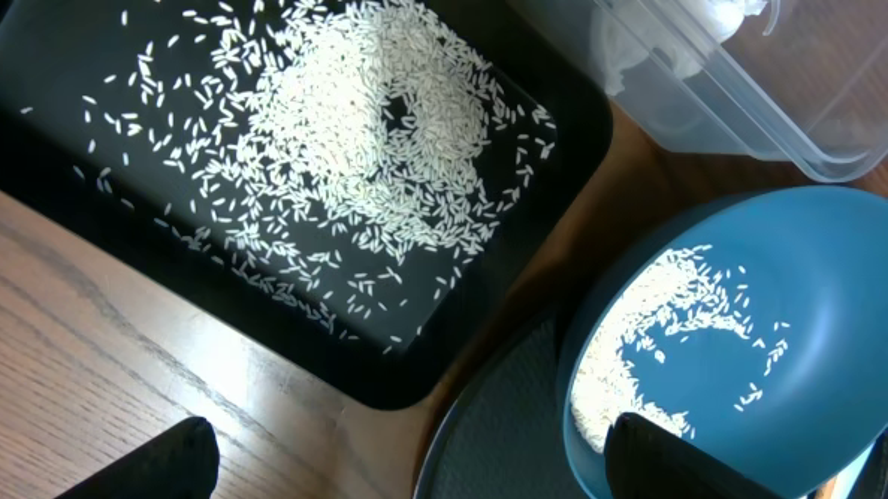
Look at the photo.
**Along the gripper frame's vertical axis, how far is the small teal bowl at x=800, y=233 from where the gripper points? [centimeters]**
2.4 centimeters down

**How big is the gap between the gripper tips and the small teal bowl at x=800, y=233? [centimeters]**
About 27.2 centimeters

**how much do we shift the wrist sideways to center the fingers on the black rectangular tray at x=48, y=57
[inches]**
6.9 inches to the left

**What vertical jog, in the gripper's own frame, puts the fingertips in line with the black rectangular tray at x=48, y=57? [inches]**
2.5 inches up

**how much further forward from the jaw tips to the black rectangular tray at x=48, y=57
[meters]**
About 0.180 meters

